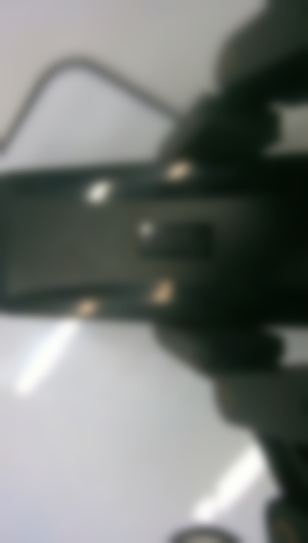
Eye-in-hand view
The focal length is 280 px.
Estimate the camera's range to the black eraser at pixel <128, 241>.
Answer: approximately 7.9 centimeters
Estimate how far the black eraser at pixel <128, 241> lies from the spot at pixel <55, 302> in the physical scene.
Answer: approximately 2.9 centimeters
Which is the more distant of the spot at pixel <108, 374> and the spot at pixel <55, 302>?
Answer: the spot at pixel <108, 374>
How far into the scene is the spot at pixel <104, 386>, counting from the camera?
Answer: approximately 12.0 centimeters
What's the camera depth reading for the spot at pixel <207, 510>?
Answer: approximately 11.2 centimeters
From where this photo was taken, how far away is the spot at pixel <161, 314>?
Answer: approximately 7.9 centimeters
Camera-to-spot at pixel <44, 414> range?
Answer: approximately 12.6 centimeters
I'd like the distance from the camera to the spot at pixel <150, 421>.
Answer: approximately 11.7 centimeters
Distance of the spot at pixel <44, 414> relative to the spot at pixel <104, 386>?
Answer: approximately 3.3 centimeters
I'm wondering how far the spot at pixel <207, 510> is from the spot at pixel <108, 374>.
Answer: approximately 6.7 centimeters
